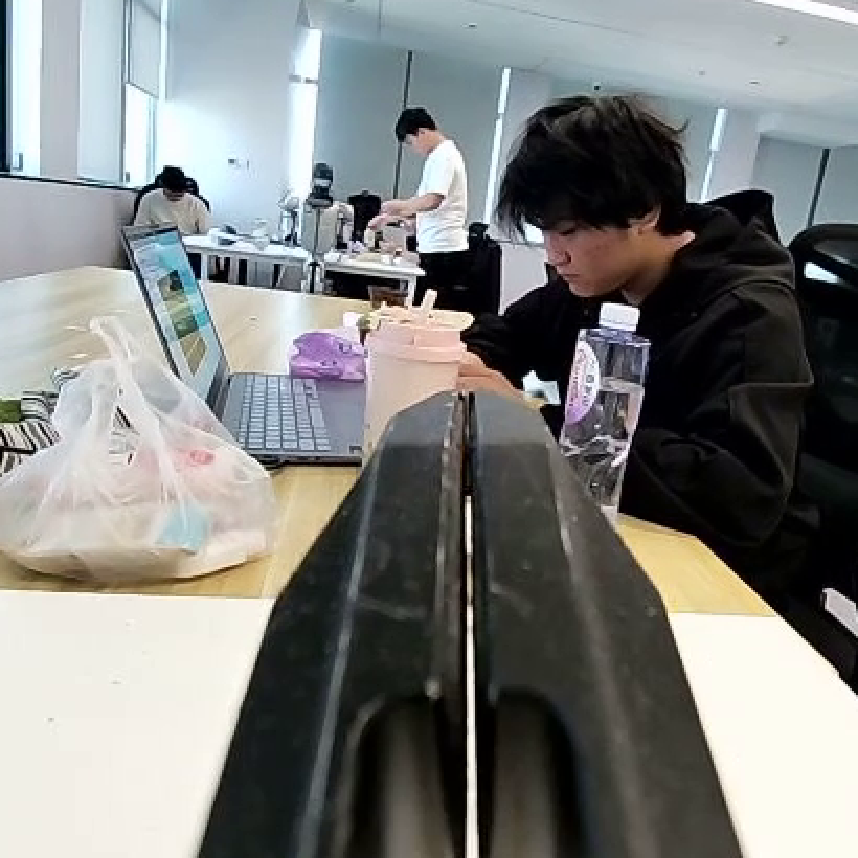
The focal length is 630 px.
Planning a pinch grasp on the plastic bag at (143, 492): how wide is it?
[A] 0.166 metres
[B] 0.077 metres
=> A
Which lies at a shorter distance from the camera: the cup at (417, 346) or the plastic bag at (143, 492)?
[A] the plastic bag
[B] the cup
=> A
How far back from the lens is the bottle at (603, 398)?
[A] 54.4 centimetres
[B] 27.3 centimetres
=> A
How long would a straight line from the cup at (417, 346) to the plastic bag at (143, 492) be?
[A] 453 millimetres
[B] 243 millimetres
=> B
